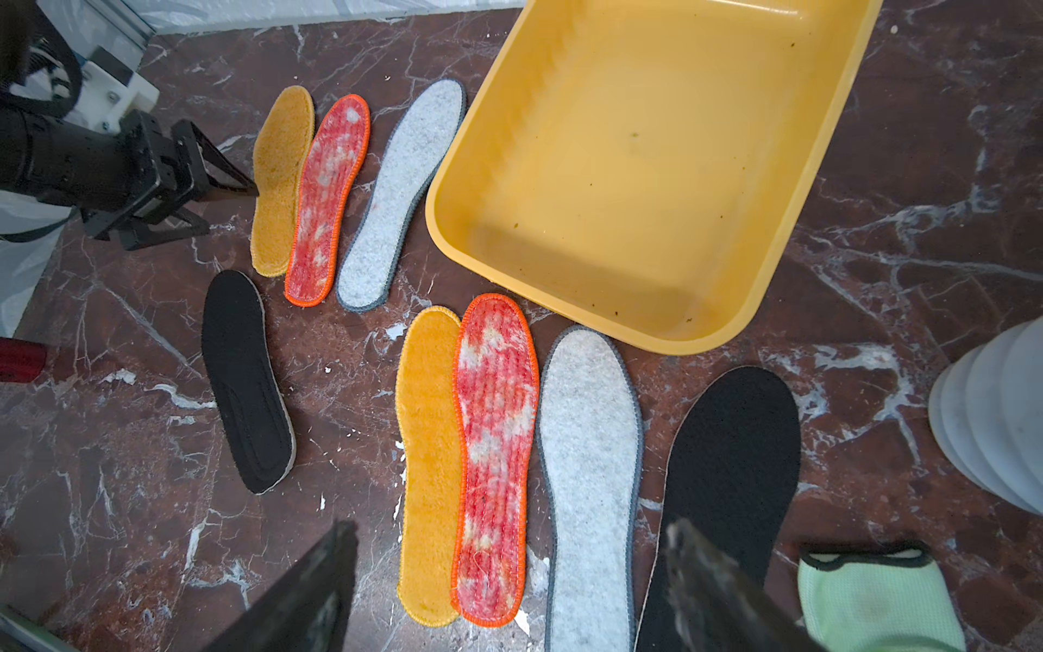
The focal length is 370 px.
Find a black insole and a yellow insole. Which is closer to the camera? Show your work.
Black insole: pixel (255, 419), depth: about 35.7 cm
Yellow insole: pixel (284, 139), depth: about 43.9 cm
Comparison: 35.7 < 43.9
Answer: black insole
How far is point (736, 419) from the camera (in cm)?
27.0
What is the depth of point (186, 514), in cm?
35.7
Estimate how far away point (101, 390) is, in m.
0.420
